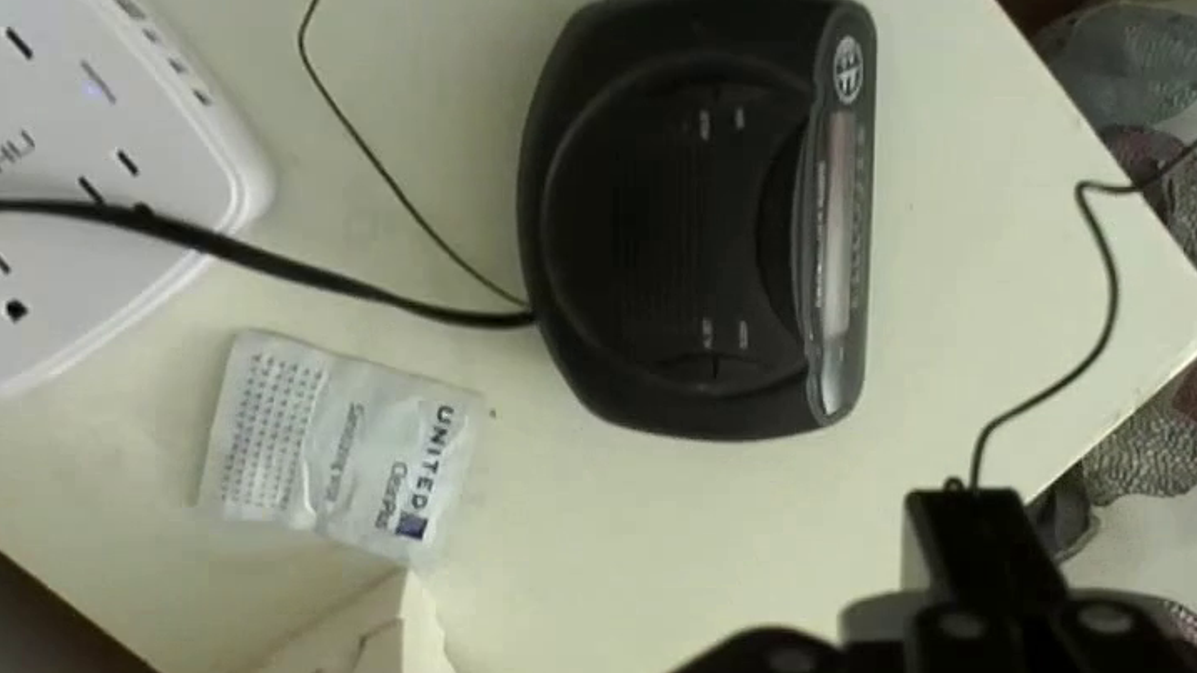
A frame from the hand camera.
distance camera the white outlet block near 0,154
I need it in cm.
Somewhere near 32.3 cm.
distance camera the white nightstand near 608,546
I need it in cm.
Somewhere near 41.8 cm.
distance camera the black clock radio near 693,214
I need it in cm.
Somewhere near 34.8 cm.
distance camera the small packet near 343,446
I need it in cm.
Somewhere near 39.0 cm.
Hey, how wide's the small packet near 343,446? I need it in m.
About 0.078 m.
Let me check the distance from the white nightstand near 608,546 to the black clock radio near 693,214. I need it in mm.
Somewhere around 128 mm.
